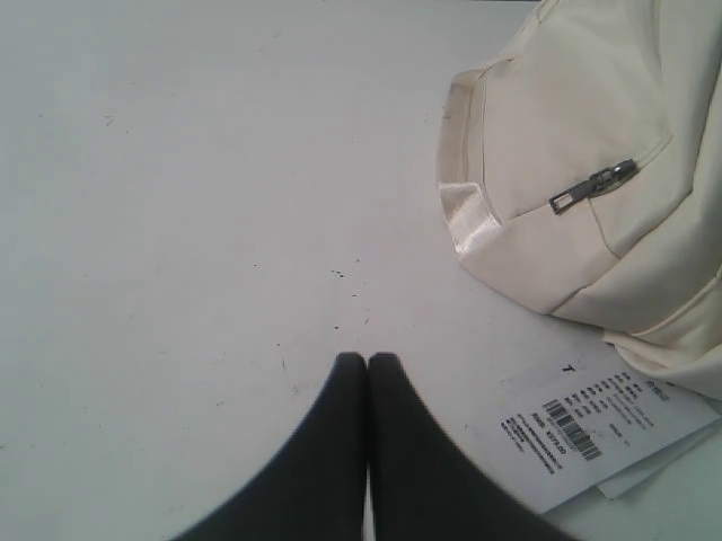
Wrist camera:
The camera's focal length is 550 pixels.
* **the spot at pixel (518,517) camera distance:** 63 mm
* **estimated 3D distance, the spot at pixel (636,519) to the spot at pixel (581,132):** 127 mm
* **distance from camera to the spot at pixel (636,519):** 161 mm
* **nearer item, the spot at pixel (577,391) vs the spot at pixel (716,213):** the spot at pixel (716,213)
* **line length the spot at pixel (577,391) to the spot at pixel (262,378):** 108 mm
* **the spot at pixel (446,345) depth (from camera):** 204 mm
